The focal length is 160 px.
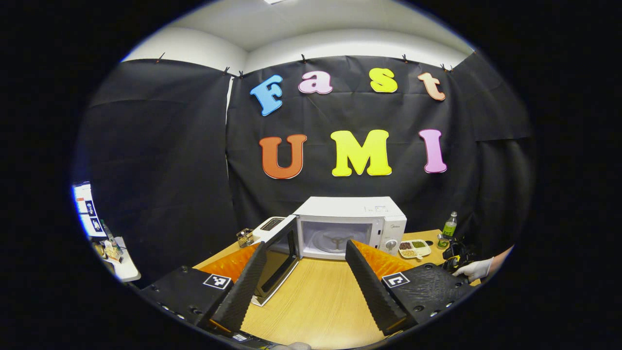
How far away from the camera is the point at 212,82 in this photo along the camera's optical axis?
73.6cm

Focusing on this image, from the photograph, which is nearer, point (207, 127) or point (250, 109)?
point (207, 127)

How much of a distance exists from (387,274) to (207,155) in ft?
3.34

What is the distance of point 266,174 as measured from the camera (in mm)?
904

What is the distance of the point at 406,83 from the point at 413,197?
81.5 cm

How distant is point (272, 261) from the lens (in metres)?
0.39

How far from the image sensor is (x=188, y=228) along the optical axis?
66.8 cm

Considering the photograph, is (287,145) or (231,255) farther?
(287,145)

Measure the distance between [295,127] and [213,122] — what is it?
0.55m

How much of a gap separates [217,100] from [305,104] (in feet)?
2.03

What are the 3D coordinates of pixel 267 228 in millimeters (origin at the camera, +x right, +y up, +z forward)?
(-166, -227, 571)

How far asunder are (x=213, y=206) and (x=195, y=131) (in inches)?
21.28

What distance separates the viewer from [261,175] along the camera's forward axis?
0.91m

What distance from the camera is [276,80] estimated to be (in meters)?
0.85

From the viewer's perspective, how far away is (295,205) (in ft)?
2.88

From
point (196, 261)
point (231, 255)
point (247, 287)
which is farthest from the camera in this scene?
point (196, 261)

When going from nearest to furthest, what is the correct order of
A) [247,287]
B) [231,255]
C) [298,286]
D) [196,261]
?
[247,287]
[231,255]
[298,286]
[196,261]

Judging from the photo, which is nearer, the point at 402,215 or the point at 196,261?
the point at 402,215

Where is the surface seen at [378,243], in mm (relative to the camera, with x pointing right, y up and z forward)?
(241, -264, 464)

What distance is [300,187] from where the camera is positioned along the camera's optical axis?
87.5 cm

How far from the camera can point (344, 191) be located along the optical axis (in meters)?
0.83

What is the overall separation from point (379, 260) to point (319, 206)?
497 mm

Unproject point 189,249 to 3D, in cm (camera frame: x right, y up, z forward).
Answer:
(-74.5, -50.1, 64.1)
